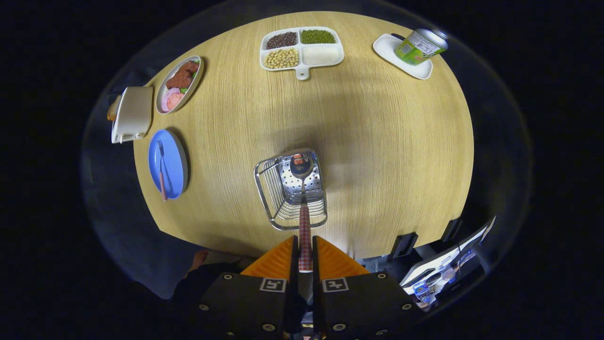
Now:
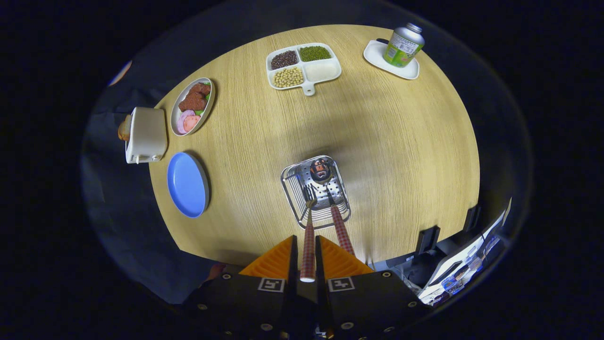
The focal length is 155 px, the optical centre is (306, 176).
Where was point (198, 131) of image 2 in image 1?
[181, 109]
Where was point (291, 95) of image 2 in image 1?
[282, 78]
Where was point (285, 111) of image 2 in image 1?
[272, 94]
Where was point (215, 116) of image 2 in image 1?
[199, 94]
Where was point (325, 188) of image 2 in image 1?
[305, 182]
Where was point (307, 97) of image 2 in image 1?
[299, 81]
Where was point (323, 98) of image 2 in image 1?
[317, 85]
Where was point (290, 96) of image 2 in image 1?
[280, 78]
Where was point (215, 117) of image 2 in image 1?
[199, 95]
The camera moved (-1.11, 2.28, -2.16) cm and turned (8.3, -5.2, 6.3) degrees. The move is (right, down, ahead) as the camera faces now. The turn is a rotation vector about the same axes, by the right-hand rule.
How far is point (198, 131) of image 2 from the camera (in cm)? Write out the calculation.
Match in image 1: (181, 109)
Lens distortion: too large to triangulate
Estimated depth ≈ 32.8 cm
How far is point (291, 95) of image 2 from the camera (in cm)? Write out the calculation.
Match in image 1: (282, 78)
Lens distortion: too large to triangulate
Estimated depth ≈ 27.0 cm
